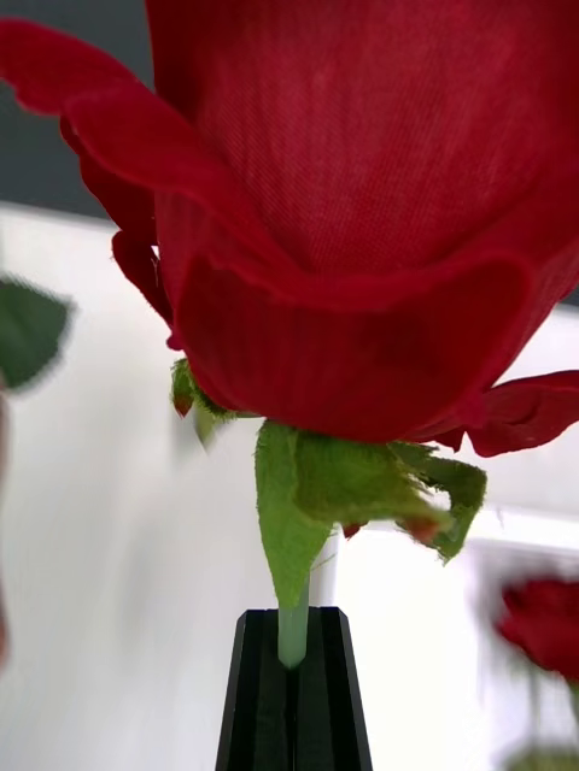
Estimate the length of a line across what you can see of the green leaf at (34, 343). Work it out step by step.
Real span ~ 6.3 cm
Edges: (34, 289), (34, 376)
Apparent span = 376 - 289 = 87 px
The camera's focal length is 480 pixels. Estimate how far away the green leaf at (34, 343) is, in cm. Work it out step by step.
Depth = focal length * real span / apparent span = 480 * 6.3 / 87 = 34.8 cm
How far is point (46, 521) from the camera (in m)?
0.328
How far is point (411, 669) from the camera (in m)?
0.327
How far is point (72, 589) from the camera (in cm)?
32.1
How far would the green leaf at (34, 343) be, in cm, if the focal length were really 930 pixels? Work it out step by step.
Depth = focal length * real span / apparent span = 930 * 6.3 / 87 = 67.3 cm
